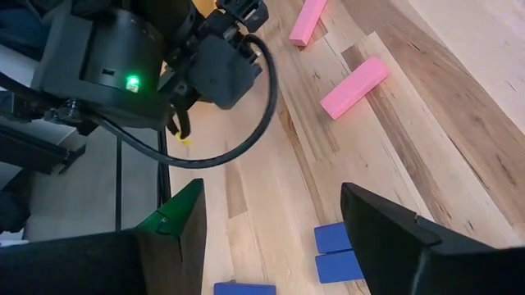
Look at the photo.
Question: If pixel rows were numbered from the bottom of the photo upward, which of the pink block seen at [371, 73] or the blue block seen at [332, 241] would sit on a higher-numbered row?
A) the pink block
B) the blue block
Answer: A)

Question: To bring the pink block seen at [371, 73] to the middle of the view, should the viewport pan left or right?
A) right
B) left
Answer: A)

